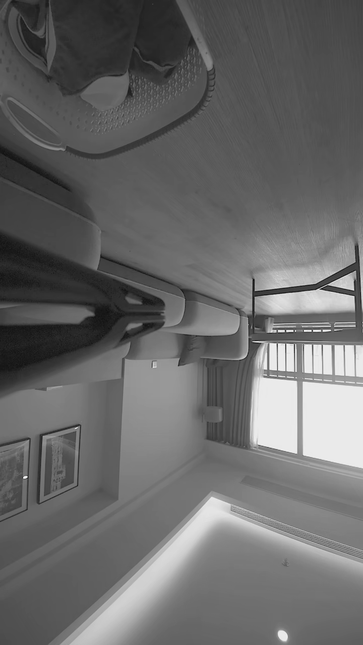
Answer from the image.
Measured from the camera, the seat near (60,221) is 68.7 cm away.
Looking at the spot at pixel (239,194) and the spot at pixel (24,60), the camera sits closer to the spot at pixel (24,60).
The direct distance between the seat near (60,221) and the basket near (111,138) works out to 32.5 cm.
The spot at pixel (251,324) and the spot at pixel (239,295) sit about 124.3 cm from each other.
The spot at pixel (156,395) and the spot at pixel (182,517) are 135.1 cm apart.
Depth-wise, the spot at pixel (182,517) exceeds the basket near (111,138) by 221.4 cm.
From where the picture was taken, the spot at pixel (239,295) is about 234.5 cm away.
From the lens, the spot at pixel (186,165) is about 69.0 cm away.
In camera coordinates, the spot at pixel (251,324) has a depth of 348.4 cm.
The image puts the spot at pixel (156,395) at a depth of 313.3 cm.
